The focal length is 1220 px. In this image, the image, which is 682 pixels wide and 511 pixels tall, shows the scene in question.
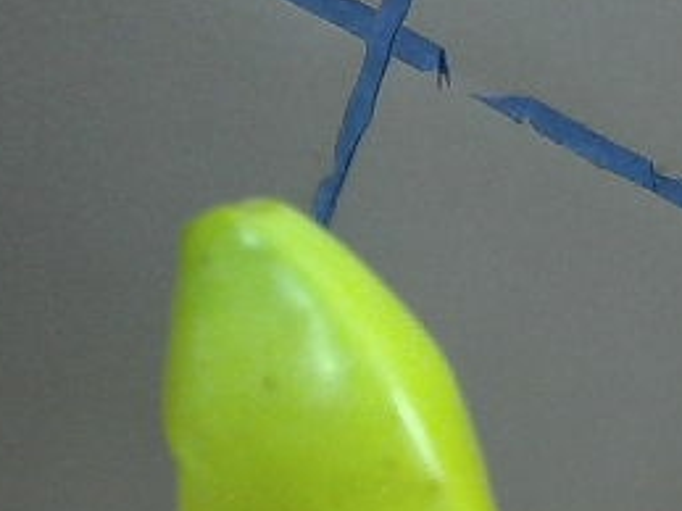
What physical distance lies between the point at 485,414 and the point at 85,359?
14.7 centimetres

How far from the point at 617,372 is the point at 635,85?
105mm

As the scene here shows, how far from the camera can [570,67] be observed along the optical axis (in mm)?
425

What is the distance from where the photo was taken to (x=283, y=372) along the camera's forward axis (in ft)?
0.466

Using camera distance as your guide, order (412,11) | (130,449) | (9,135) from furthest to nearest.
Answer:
(412,11)
(130,449)
(9,135)

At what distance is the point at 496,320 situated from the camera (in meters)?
0.422

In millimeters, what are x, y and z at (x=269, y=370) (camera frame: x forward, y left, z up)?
(143, 8, -13)

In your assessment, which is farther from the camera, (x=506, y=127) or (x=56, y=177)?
(x=506, y=127)

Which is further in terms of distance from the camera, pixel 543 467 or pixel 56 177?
pixel 543 467

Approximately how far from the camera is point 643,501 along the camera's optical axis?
47.1 cm

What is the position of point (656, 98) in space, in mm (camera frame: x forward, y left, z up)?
(447, -115, 57)

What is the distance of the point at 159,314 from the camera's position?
359 mm

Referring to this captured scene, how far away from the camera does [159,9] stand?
34.8cm

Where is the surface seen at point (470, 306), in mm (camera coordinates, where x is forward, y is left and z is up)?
(415, -44, -17)

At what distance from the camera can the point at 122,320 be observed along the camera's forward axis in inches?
13.90

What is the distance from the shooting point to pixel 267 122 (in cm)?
36.9

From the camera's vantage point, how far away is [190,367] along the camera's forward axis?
15.0cm

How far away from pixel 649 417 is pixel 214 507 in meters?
0.349

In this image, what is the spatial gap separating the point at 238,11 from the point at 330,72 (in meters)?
0.035

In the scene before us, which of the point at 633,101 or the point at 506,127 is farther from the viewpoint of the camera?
the point at 633,101

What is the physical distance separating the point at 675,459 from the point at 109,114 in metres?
0.265

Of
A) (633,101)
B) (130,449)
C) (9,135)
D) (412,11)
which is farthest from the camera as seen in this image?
(633,101)

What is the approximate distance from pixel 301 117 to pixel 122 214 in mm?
63
